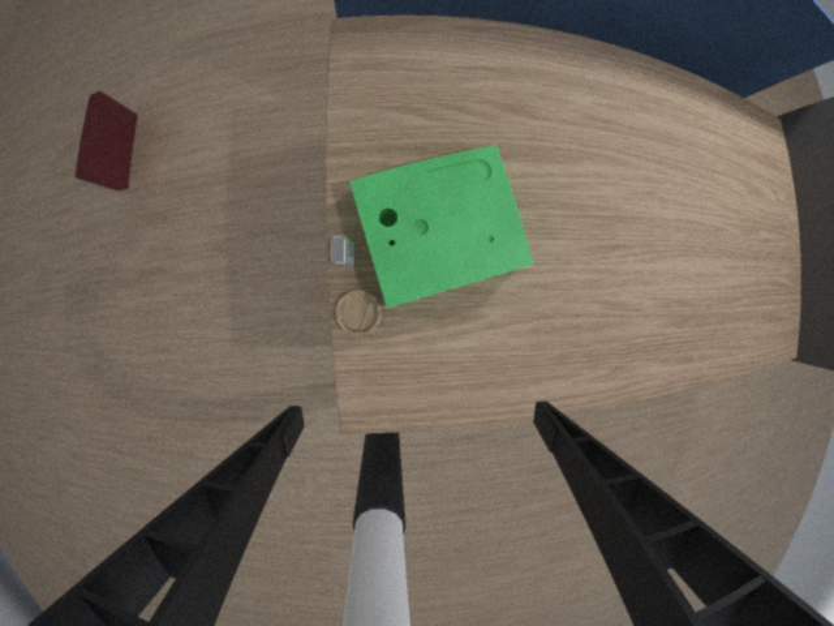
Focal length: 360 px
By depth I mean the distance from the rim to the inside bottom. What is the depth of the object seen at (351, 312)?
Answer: Around 10 millimeters.
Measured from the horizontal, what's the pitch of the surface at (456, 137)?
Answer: Around 0°.
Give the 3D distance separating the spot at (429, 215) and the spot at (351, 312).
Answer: Around 175 millimeters.
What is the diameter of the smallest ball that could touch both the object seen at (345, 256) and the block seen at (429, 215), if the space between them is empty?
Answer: Around 20 millimeters.
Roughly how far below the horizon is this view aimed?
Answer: Around 83°.
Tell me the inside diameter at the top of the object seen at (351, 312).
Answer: Around 56 millimeters.
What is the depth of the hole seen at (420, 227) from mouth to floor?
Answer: Around 6 millimeters.
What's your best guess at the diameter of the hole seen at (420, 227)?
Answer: Around 21 millimeters.
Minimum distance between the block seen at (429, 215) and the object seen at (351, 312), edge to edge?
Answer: Around 10 millimeters.
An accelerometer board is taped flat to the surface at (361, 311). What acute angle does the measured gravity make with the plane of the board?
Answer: Around 90°.
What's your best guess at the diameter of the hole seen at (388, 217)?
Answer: Around 25 millimeters.
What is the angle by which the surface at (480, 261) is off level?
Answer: Around 0°.
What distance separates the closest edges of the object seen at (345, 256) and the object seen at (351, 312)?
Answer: Around 34 millimeters.
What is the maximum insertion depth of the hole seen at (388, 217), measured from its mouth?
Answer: Around 40 millimeters.
